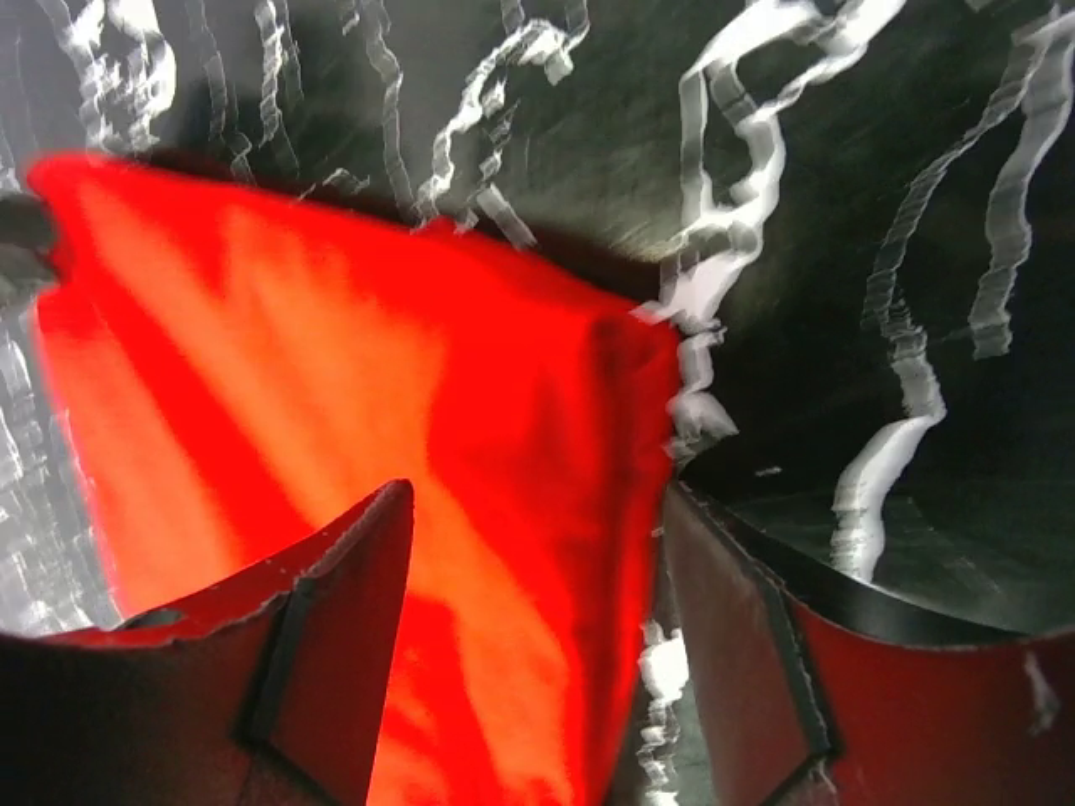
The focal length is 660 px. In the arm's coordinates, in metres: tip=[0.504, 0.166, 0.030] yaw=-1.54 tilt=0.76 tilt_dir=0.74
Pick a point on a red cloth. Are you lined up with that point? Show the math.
Red cloth: pixel (262, 356)
Going straight down, the gripper lands at: (536, 495)
Offset right in the picture ≈ -0.091 m
Offset up in the picture ≈ 0.022 m
Picture right, in the arm's axes = (cos(yaw), sin(yaw)) = (cos(-1.54), sin(-1.54)) = (0.031, -1.000)
Picture up, in the arm's axes = (-sin(yaw), cos(yaw)) = (1.000, 0.031)
Move = offset right * picture right + offset up * picture up = -0.091 * (0.031, -1.000) + 0.022 * (1.000, 0.031) = (0.019, 0.092) m
Goal = tip + move = (0.504, 0.166) + (0.019, 0.092) = (0.523, 0.258) m
Length of the move = sqrt(0.019^2 + 0.092^2) = 0.094 m
Lined up (within 0.02 m)? 0.094 >= 0.02, so no
